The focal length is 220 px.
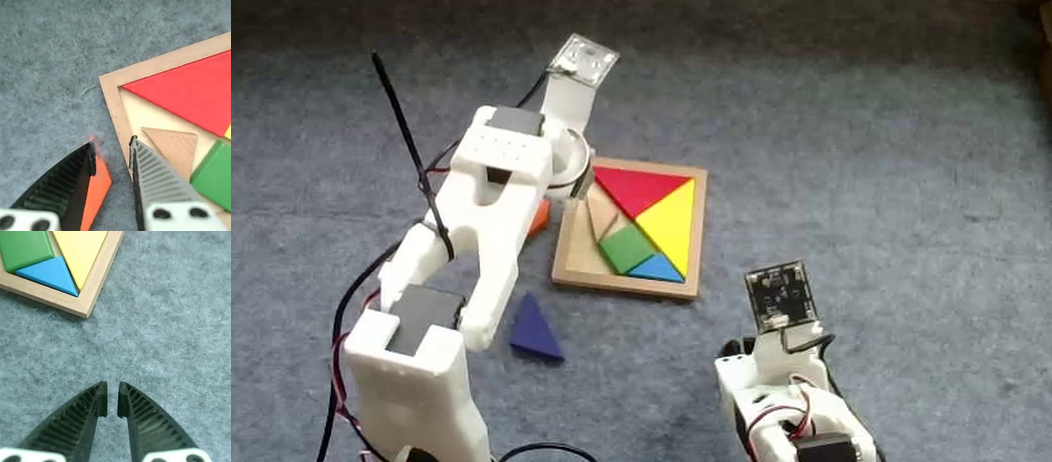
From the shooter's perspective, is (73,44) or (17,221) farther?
(73,44)

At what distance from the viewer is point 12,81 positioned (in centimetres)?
14.6

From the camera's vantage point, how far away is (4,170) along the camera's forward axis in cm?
15.4

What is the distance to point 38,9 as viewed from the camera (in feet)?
0.456

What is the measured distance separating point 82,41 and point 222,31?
0.086 m

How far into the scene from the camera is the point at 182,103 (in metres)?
0.132

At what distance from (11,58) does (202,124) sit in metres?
0.130

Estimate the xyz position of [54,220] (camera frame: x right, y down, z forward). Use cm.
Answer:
(-2.0, 3.4, 7.1)

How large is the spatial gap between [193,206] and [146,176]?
0.078ft

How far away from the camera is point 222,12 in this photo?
133mm

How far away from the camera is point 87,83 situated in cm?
14.3

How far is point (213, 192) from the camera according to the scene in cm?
13.8

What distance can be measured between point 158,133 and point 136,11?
0.077 meters

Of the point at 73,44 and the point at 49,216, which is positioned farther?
the point at 73,44

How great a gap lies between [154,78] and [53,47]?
0.224 ft

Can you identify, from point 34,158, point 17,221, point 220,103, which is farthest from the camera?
point 34,158

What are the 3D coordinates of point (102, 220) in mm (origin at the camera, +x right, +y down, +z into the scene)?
(-9, 75, 156)

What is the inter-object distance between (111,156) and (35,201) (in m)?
0.073

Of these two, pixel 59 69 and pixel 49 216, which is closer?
pixel 49 216

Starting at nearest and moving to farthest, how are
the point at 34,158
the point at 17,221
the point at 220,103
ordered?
the point at 17,221, the point at 220,103, the point at 34,158

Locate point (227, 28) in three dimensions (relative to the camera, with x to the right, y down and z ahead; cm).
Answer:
(6.8, -5.3, 13.4)

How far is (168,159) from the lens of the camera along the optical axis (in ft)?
0.457

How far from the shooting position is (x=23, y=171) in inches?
6.05
